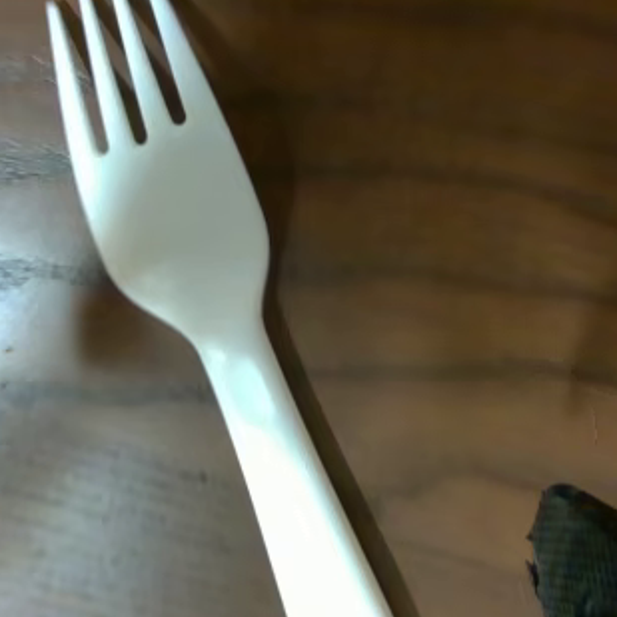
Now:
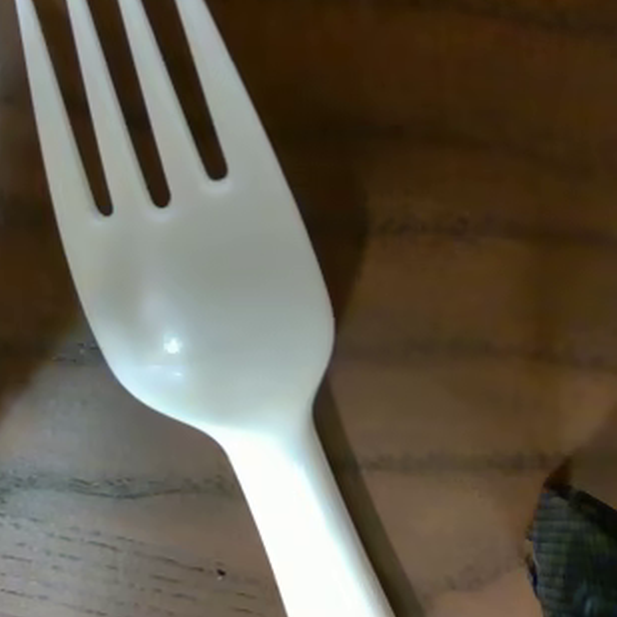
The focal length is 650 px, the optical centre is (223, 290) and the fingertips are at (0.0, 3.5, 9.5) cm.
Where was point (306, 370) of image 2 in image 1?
[251, 273]
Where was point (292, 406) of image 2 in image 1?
[242, 304]
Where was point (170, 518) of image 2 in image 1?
[162, 425]
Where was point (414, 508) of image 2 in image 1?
[358, 415]
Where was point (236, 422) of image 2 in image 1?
[200, 316]
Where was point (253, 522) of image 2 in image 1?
[227, 428]
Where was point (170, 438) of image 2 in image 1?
[161, 347]
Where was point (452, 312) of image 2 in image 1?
[368, 238]
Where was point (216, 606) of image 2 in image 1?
[200, 512]
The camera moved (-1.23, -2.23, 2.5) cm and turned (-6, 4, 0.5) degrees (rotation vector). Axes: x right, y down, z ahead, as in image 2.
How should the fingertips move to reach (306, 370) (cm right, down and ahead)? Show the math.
Same point in image 1: (251, 273)
Lens distortion: small
Without the rotation = (251, 273) rotated by (6, -4, -0.5) degrees = (205, 204)
Parallax in y = 204 − 370 = -166 px
Pixels from centre = 204 − 290 = -86 px
Depth = (focal length × move down − pixels from centre × move ahead) / parallax = (650 × (-2.23) − (-86) × 2.5) / (-166) = (-1449.5 − (-215)) / (-166) = -1234.5 / (-166) = 7.4 cm
Right of the camera = (x − centre x) × depth / focal length = (306 − 223) × 7.4 / 650 = 0.9 cm
Down from the camera = (y − centre y) × depth / focal length = (370 − 290) × 7.4 / 650 = 0.9 cm
Offset = (right, down, depth) − fingertips = (0.9, 0.9, 7.4) − (0.0, 3.5, 9.5) = (0.9, -2.6, -2.1) cm
Between the fingers? no
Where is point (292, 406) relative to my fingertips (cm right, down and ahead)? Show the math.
Same point in image 1: (242, 304)
Lens distortion: small
Without the rotation = (242, 304) rotated by (6, -4, -0.5) degrees = (196, 236)
Parallax in y = 236 − 406 = -170 px
Pixels from centre = 236 − 290 = -54 px
Depth = (focal length × move down − pixels from centre × move ahead) / parallax = (650 × (-2.23) − (-54) × 2.5) / (-170) = (-1449.5 − (-135)) / (-170) = -1314.5 / (-170) = 7.7 cm
Right of the camera = (x − centre x) × depth / focal length = (292 − 223) × 7.7 / 650 = 0.8 cm
Down from the camera = (y − centre y) × depth / focal length = (406 − 290) × 7.7 / 650 = 1.4 cm
Offset = (right, down, depth) − fingertips = (0.8, 1.4, 7.7) − (0.0, 3.5, 9.5) = (0.8, -2.1, -1.8) cm
Between the fingers? no
